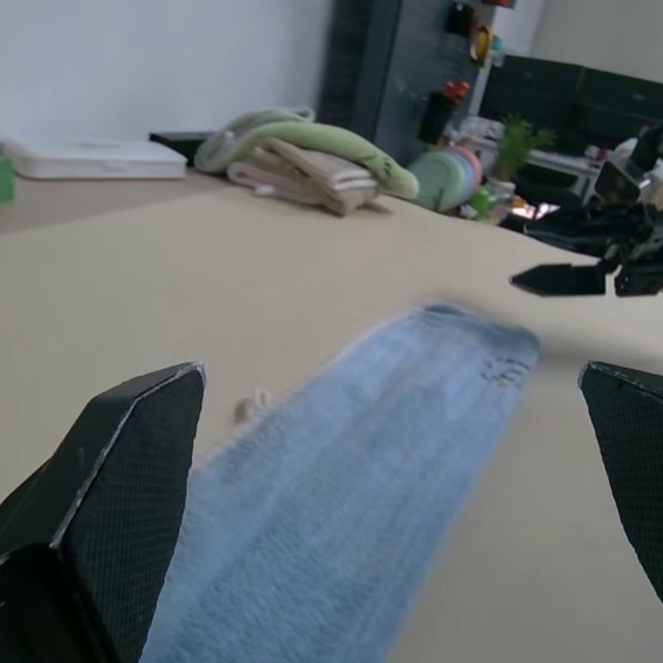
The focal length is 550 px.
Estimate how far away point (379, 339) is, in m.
0.378
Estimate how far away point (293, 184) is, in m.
0.701
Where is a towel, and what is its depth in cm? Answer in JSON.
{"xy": [318, 518], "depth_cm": 21.3}
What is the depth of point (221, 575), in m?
0.184
